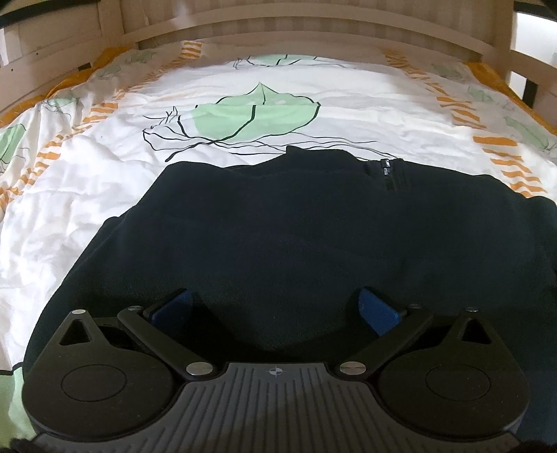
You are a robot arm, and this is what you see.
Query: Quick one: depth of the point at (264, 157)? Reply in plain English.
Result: The z-distance from the camera to the point at (264, 157) is 28.1cm.
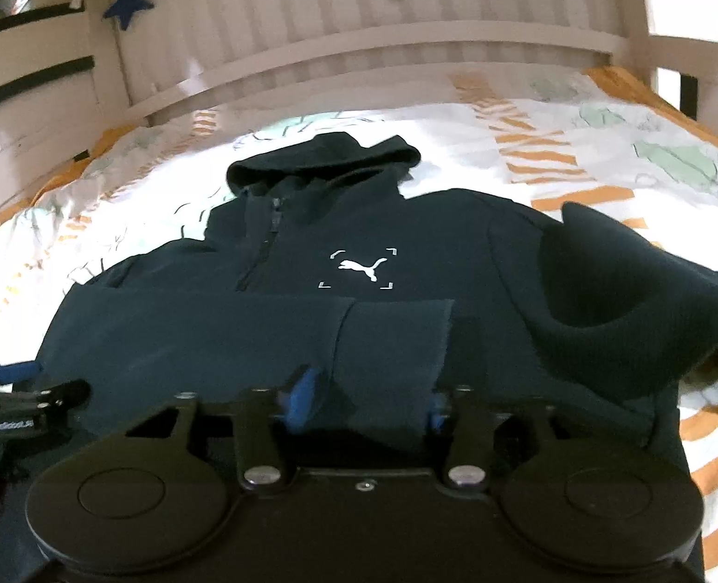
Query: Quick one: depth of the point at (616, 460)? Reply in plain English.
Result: The z-distance from the camera to the point at (616, 460) is 4.9cm.
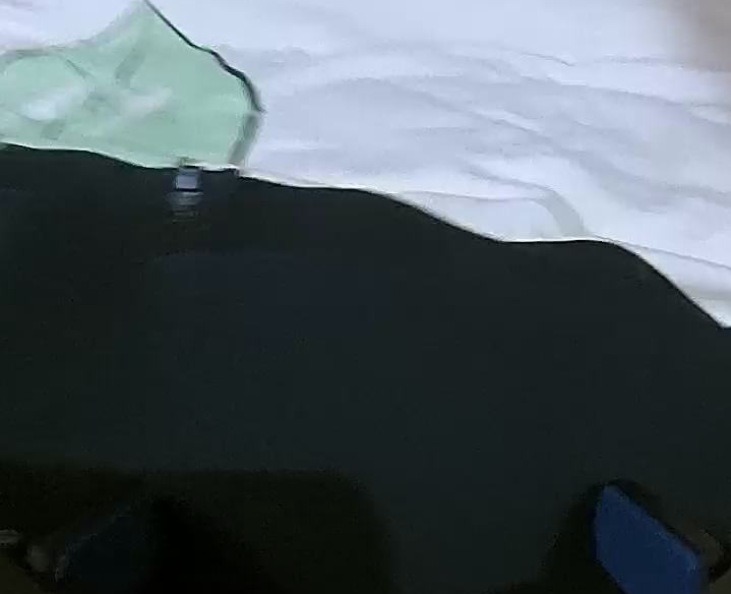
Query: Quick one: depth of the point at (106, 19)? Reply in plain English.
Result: The z-distance from the camera to the point at (106, 19) is 40.7cm.
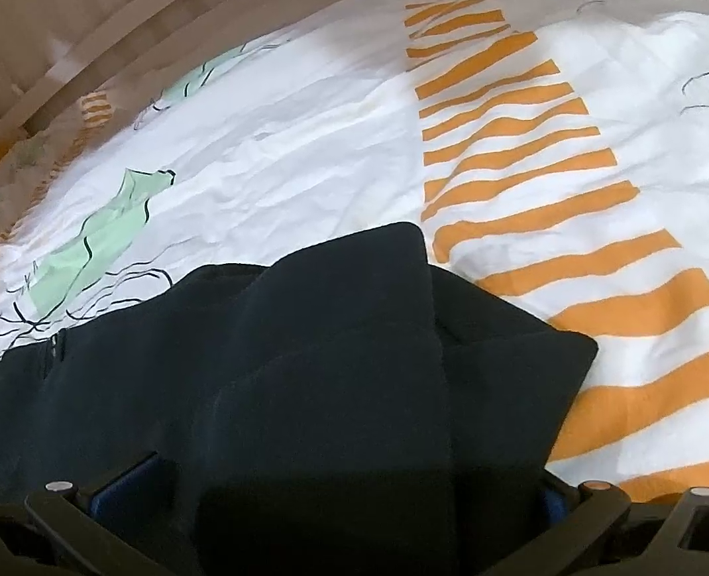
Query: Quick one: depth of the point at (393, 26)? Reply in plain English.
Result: The z-distance from the camera to the point at (393, 26) is 48.0cm.
